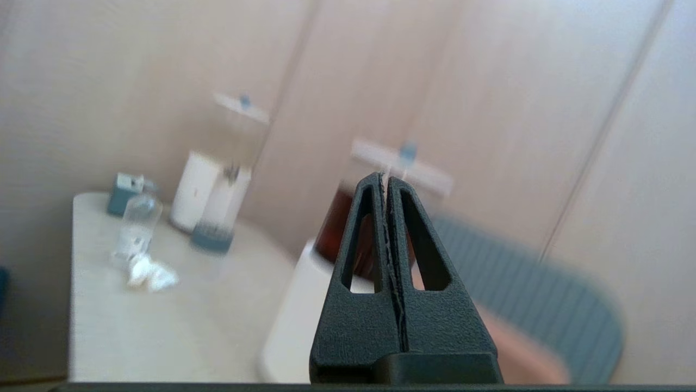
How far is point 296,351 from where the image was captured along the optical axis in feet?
1.954

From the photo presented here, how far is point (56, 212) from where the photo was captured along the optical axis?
1.005 m

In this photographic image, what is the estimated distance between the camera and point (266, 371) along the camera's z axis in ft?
2.173
